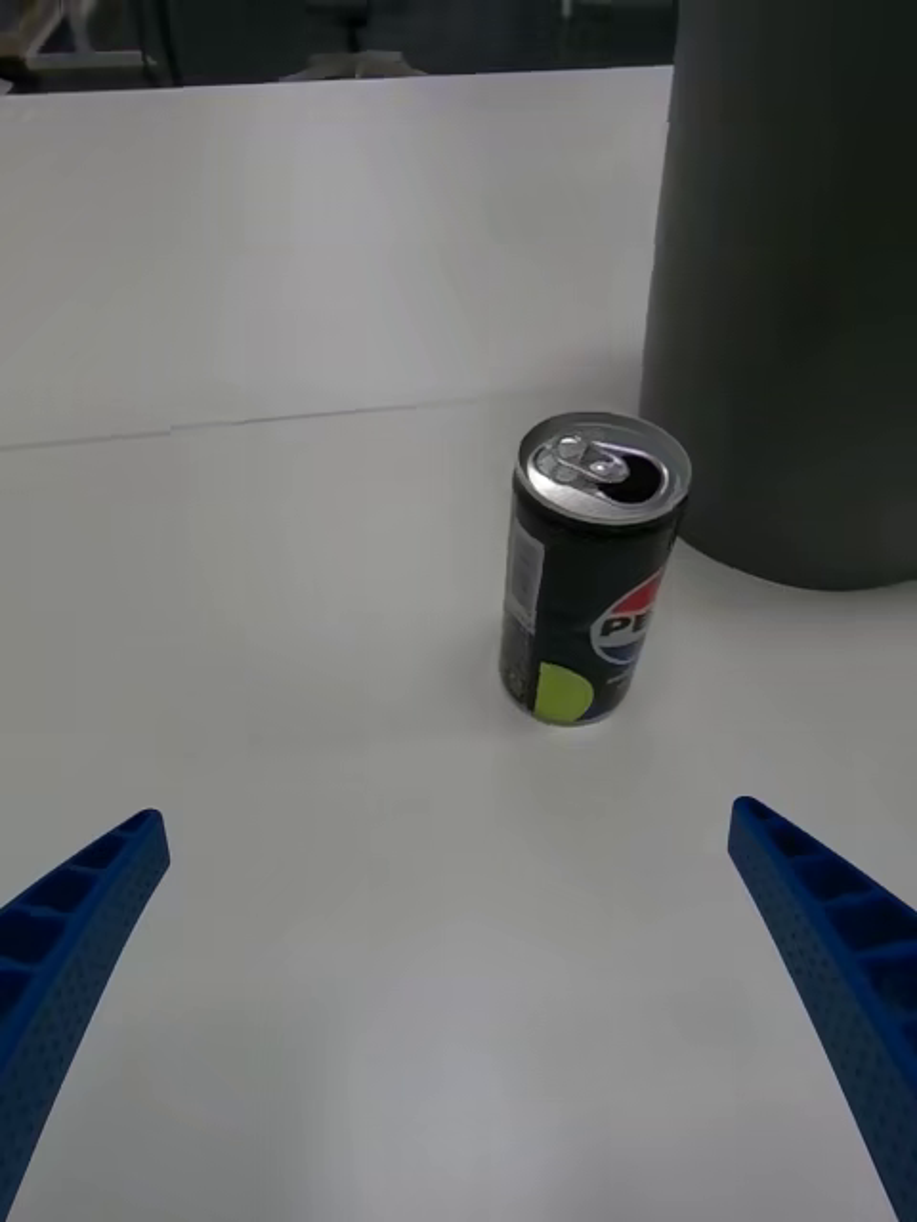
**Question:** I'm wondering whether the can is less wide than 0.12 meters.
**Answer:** Yes.

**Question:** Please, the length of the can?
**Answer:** 0.112 meters.

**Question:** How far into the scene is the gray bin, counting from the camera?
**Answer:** 0.247 meters.

